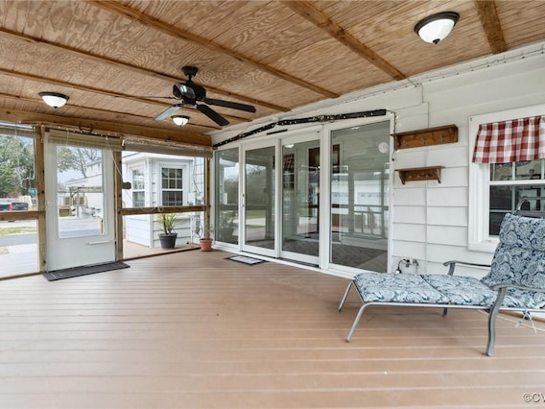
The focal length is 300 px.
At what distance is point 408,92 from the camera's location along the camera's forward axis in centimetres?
359

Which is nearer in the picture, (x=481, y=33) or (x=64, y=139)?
(x=481, y=33)

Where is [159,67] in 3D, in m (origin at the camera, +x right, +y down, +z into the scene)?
(-1.16, -1.41, 3.11)

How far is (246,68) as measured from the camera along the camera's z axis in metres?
3.16

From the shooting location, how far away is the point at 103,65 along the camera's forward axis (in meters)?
3.03

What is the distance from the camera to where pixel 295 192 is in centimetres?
510

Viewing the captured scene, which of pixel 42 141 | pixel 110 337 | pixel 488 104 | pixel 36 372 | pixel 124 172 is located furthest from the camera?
pixel 124 172

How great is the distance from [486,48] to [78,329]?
447 cm

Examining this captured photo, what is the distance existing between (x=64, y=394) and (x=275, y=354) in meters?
1.33

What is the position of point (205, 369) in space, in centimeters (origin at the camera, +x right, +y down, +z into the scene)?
(-45, 112, 204)

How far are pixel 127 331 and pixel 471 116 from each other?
12.9 feet

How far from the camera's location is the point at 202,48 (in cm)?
270

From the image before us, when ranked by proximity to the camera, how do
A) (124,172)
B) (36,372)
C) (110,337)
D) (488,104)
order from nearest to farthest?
(36,372)
(110,337)
(488,104)
(124,172)

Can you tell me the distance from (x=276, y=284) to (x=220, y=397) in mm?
2227

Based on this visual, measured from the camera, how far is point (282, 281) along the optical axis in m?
4.07

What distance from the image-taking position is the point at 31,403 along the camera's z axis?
1711mm

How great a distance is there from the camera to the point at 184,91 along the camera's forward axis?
10.0 feet

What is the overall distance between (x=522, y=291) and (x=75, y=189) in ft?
19.3

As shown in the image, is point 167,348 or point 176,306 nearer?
point 167,348

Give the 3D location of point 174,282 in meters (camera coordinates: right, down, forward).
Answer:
(-1.32, 1.05, 4.03)

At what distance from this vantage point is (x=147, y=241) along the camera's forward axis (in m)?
7.07

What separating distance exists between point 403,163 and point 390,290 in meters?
1.80

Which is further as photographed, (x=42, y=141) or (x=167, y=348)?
(x=42, y=141)
